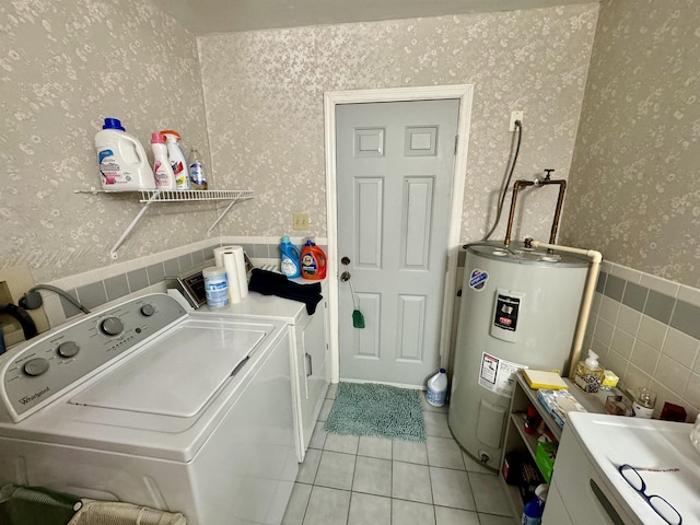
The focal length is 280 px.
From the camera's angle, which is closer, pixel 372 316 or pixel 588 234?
pixel 588 234

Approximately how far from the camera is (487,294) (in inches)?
54.1

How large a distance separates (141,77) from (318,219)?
115 centimetres

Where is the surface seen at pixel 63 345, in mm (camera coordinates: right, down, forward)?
(-869, 251, 840)

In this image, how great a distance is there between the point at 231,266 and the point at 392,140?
4.04 ft

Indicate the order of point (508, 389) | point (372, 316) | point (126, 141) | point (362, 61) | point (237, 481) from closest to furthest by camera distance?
point (237, 481) < point (126, 141) < point (508, 389) < point (362, 61) < point (372, 316)

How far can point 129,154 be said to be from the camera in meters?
1.08

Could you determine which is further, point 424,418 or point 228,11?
point 424,418

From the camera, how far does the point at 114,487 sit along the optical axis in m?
0.69

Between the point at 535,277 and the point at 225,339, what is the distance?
1362mm

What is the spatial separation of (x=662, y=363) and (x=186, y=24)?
2816 mm

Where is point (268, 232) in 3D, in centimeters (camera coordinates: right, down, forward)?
(-58, -22, 198)

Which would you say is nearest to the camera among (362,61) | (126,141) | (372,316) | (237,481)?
(237,481)

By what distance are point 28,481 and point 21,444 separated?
4.6 inches

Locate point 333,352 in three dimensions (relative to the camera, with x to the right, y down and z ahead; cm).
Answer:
(-13, 70, 215)

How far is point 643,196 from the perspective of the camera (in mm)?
1138

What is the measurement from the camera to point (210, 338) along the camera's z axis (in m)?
1.14

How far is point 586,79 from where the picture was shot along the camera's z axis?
1.51 m

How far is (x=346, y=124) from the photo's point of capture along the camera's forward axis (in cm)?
177

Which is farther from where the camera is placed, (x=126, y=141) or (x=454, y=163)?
(x=454, y=163)

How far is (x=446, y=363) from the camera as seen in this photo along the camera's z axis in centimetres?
203

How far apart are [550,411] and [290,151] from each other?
1.93 meters

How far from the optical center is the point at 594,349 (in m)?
1.37
